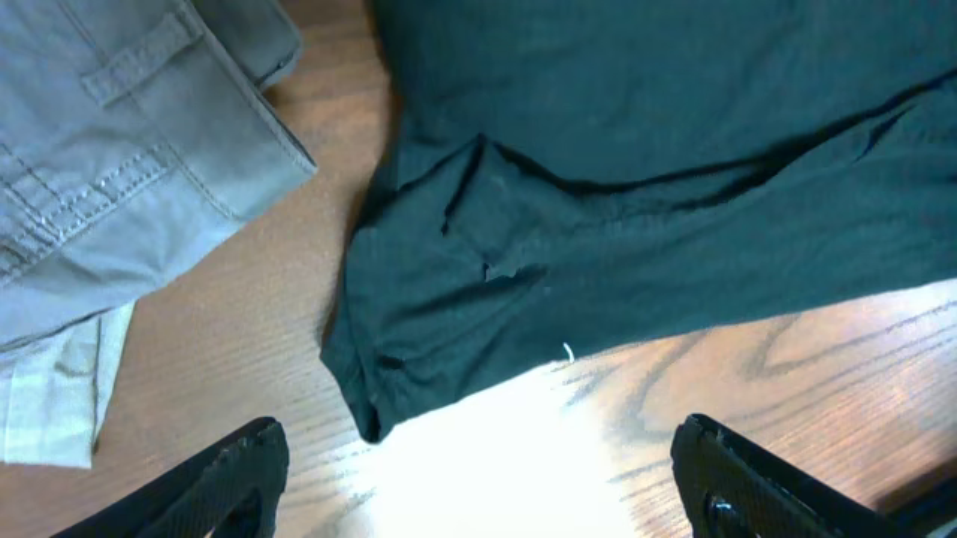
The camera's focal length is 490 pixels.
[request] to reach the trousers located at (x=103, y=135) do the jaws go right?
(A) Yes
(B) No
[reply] B
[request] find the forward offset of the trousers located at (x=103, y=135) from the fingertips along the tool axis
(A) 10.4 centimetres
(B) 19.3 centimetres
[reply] A
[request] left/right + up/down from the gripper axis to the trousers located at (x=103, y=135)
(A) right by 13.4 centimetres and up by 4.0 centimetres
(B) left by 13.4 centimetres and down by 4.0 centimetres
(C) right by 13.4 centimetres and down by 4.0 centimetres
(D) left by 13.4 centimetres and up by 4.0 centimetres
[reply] D
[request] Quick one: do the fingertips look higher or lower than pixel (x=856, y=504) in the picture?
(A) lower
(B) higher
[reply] B
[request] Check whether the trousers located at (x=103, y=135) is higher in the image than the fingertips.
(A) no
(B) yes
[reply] B
